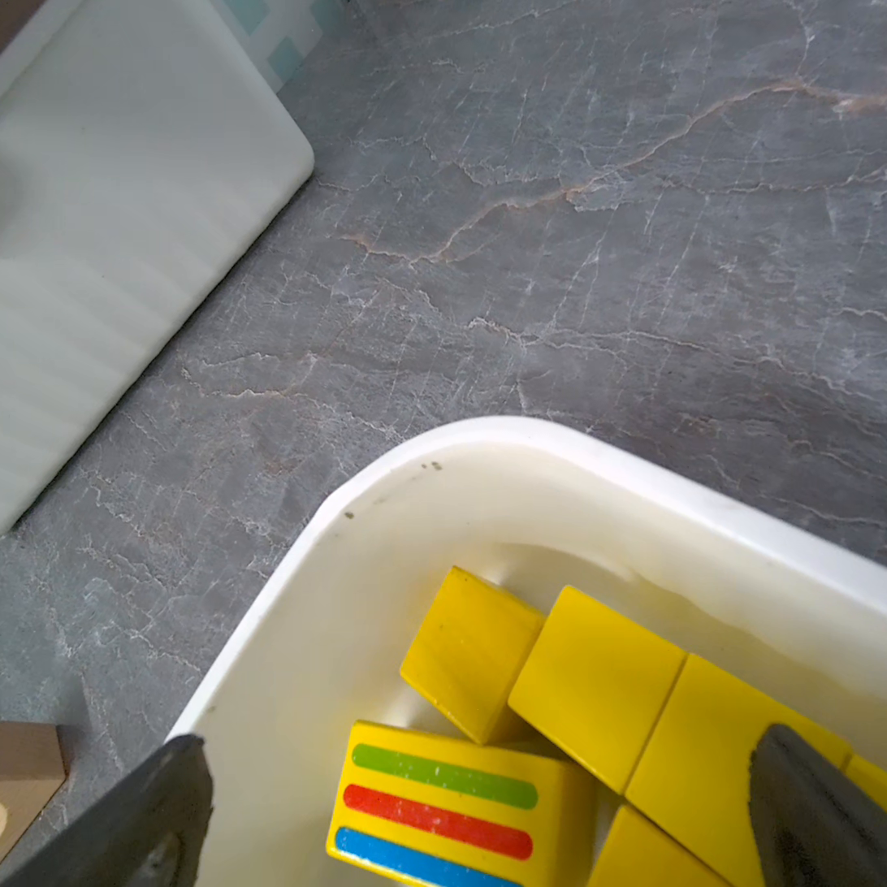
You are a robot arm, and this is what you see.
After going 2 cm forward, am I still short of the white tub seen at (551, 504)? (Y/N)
Y.

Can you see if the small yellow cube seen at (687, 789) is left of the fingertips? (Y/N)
N.

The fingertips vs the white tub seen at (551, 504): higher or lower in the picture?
Lower.

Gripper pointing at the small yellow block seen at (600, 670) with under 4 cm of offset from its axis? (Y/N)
Y.

